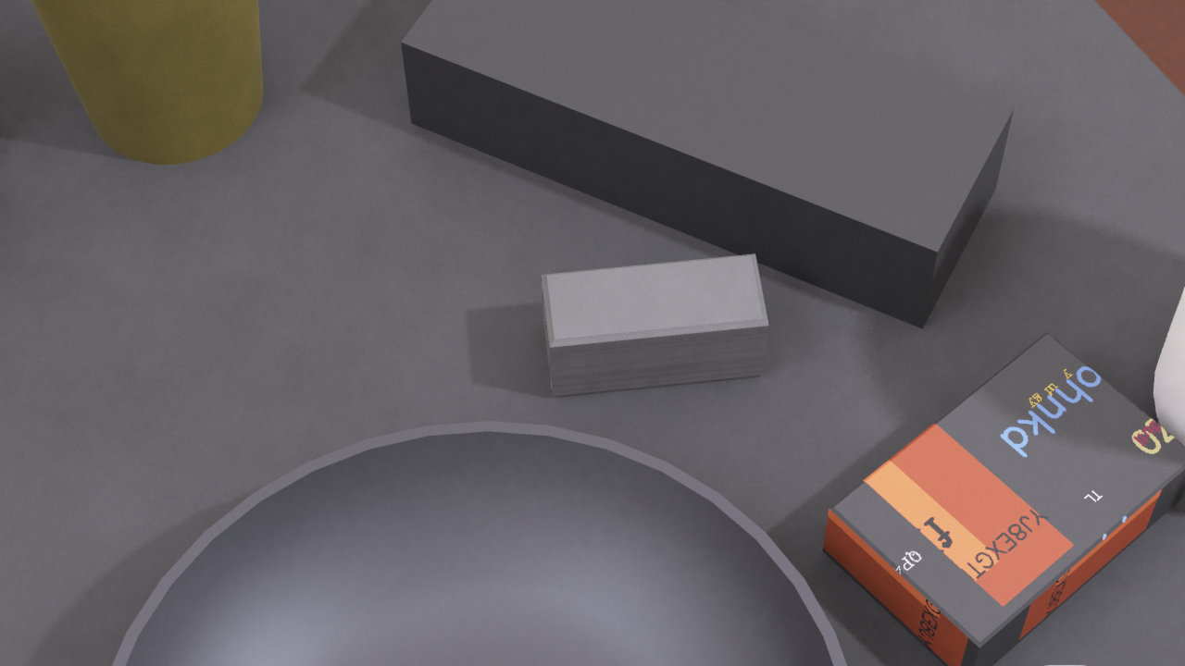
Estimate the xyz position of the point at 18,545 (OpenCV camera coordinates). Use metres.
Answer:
(-0.146, 0.054, 0.560)

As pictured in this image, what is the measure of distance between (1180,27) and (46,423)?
4.140 ft

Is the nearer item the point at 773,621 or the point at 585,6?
the point at 773,621

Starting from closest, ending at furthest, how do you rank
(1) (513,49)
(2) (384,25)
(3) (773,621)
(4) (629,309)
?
1. (3) (773,621)
2. (4) (629,309)
3. (1) (513,49)
4. (2) (384,25)

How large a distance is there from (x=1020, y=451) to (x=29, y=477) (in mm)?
254

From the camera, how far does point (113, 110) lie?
1.994 feet

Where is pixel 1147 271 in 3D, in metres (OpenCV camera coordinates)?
(0.152, -0.017, 0.602)

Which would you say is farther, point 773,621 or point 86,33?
point 86,33

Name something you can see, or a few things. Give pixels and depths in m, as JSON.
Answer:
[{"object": "block", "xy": [654, 325], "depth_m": 0.563}]

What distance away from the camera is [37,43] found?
2.149 ft

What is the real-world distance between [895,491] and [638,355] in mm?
77

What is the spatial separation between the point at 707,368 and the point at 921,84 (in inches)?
3.87

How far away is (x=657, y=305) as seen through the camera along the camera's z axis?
22.31 inches

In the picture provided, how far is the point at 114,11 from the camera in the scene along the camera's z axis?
0.565 m

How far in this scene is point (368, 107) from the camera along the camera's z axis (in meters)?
0.639

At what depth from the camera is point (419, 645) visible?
53.8 centimetres

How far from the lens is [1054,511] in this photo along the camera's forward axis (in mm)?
534

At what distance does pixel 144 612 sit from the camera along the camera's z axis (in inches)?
20.12
